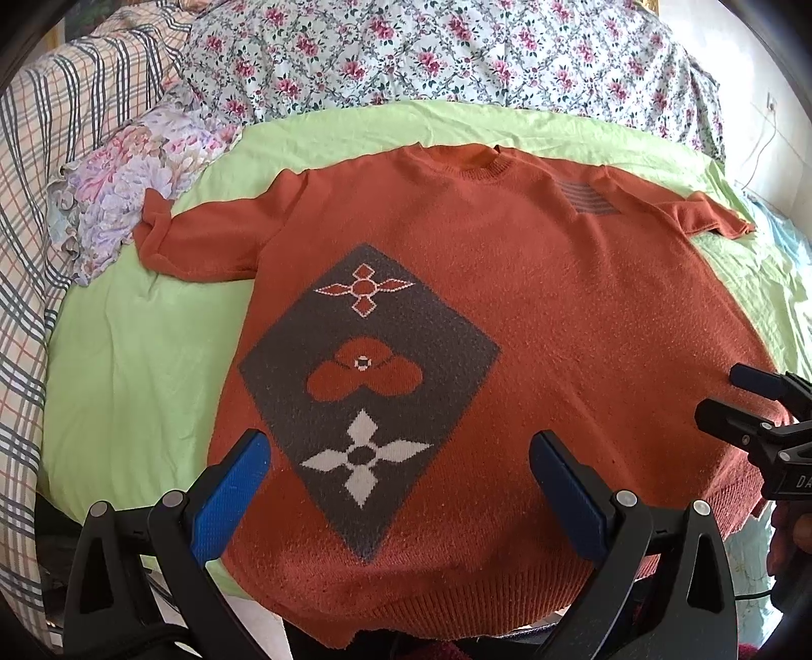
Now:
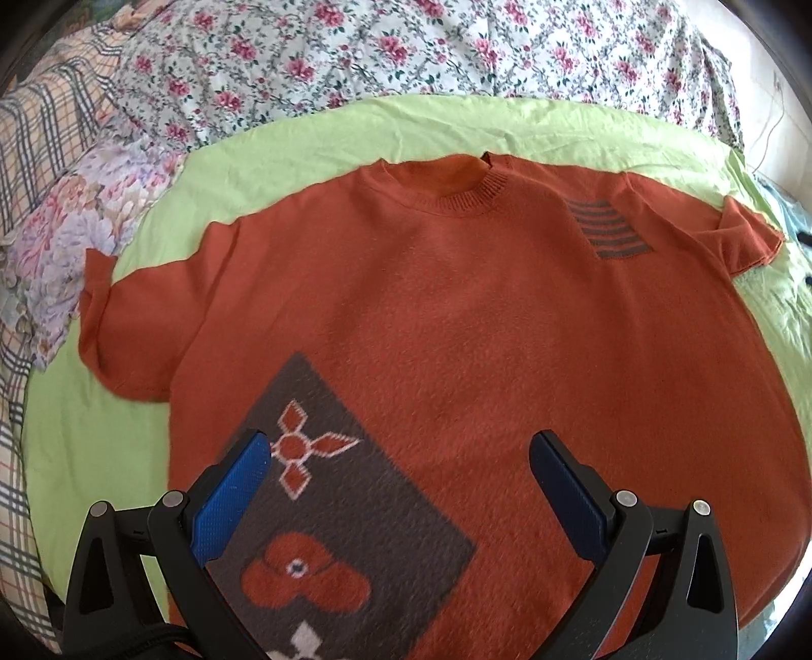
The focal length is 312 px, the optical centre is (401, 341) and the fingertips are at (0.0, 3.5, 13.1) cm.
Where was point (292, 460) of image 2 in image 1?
[362, 294]
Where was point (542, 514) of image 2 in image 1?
[544, 335]
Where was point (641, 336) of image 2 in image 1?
[607, 255]
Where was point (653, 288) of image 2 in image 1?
[618, 232]
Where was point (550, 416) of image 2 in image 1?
[542, 284]
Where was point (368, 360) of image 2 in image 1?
[417, 245]
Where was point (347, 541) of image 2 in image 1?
[405, 339]
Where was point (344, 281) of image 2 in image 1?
[396, 207]
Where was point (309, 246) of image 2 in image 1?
[367, 189]
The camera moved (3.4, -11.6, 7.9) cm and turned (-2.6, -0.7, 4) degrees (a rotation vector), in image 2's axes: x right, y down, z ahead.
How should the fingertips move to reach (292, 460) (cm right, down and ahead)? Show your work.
Same point in image 1: (362, 294)
Lens distortion: small
Without the rotation = (362, 294) rotated by (2.6, 0.7, -4) degrees = (362, 282)
Parallax in y = 282 − 460 = -178 px
Pixels from centre = 282 − 341 = -59 px
Depth = (focal length × move down − pixels from centre × move ahead) ÷ parallax = (312 × (-11.6) − (-59) × 7.9) ÷ (-178) = (-3619.2 − (-466.1)) ÷ (-178) = -3153.1 ÷ (-178) = 17.7 cm
Right of the camera ≈ -6.8 cm
Down from the camera ≈ 7.4 cm
From the fingertips = (right, down, depth) − fingertips = (-6.8, 7.4, 17.7) − (0.0, 3.5, 13.1) = (-6.8, 3.9, 4.6) cm
Between the fingers? no
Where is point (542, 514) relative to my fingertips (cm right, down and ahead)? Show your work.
Same point in image 1: (544, 335)
Lens distortion: too large to triangulate
Depth by eye ≈ 13.7 cm
Right of the camera ≈ 7.6 cm
Down from the camera ≈ 9.3 cm
From the fingertips = (right, down, depth) − fingertips = (7.6, 9.3, 13.7) − (0.0, 3.5, 13.1) = (7.6, 5.8, 0.6) cm
Between the fingers? no
